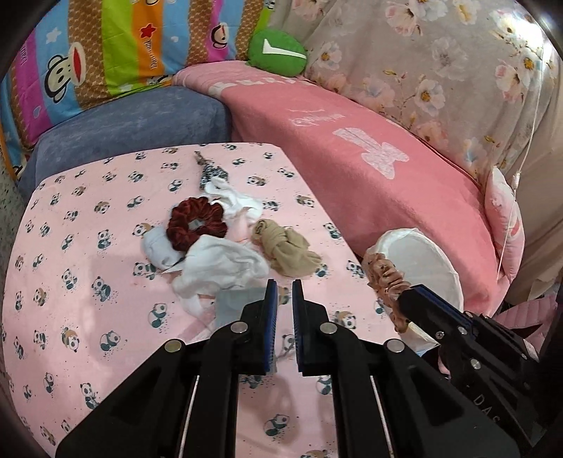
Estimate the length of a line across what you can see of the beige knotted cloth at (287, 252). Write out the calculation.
Real size ≈ 10.0 cm
Opposite edges: (260, 220), (307, 276)
Size in pixels = √((307 - 260)² + (276 - 220)²) = 73 px
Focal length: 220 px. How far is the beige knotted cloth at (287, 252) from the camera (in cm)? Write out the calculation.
Distance = focal length · real size / size in pixels = 220 · 10.0 / 73 = 30.1 cm
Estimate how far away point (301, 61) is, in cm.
95.9
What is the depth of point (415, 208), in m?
0.446
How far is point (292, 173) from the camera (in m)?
0.454
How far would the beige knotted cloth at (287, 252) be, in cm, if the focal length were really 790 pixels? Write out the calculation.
Distance = focal length · real size / size in pixels = 790 · 10.0 / 73 = 108.2 cm
